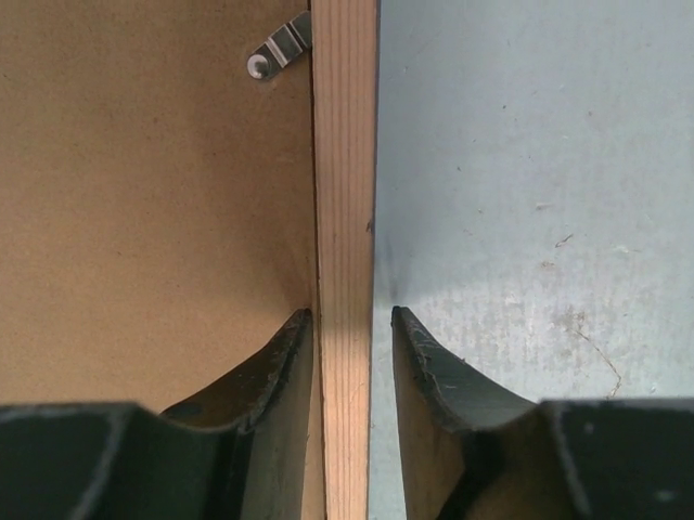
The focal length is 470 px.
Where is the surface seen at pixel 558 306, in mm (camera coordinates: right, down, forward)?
(69, 15, 149)

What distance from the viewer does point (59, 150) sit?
0.454 feet

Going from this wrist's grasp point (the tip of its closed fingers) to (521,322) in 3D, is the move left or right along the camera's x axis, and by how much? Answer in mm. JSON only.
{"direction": "right", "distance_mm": 55}

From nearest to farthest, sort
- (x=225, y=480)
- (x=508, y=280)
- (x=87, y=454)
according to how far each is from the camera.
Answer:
(x=87, y=454) < (x=225, y=480) < (x=508, y=280)

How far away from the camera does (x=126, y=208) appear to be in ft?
0.472

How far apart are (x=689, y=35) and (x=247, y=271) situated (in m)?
0.136

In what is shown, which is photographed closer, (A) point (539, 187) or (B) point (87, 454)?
(B) point (87, 454)

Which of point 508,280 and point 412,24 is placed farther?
point 508,280

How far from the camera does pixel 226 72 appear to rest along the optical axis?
12.6 cm

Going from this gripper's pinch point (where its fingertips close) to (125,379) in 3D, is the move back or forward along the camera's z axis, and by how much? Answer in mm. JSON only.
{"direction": "forward", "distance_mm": 20}

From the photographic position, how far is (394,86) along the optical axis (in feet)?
0.417

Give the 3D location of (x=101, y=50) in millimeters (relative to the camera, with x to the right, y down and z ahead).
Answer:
(-66, -57, 127)

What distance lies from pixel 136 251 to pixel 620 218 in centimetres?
14.9

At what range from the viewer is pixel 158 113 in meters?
0.132

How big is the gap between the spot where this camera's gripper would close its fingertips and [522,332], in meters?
0.056

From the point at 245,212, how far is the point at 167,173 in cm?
2.5

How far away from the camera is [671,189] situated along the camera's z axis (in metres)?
0.129

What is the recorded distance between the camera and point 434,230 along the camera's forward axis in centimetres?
14.3

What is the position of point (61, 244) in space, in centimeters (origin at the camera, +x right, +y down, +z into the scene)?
(-9.1, -0.5, 15.0)

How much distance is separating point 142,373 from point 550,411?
0.534ft

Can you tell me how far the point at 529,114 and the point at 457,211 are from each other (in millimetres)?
34

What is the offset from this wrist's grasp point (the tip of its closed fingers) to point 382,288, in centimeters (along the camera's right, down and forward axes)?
(0.9, -0.9, 0.4)

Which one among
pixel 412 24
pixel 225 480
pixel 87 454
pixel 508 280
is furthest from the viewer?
pixel 508 280

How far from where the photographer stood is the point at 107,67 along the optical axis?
0.128 meters

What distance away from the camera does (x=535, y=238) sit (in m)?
0.140

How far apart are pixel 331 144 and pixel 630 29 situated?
8.1cm

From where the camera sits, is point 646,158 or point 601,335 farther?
point 601,335
